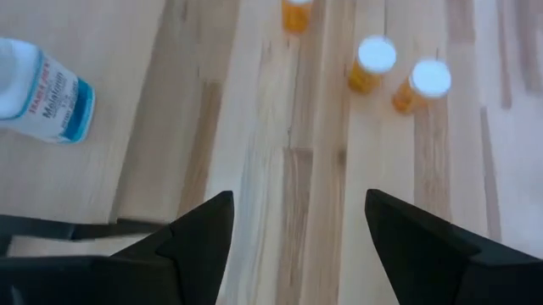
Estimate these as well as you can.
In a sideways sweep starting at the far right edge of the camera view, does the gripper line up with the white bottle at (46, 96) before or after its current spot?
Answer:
after
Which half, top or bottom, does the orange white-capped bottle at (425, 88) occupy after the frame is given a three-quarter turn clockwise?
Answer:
top
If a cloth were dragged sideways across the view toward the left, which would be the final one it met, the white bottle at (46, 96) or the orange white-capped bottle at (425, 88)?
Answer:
the white bottle
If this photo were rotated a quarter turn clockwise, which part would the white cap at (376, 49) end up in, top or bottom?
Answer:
bottom
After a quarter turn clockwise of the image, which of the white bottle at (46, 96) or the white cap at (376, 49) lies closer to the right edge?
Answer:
the white cap
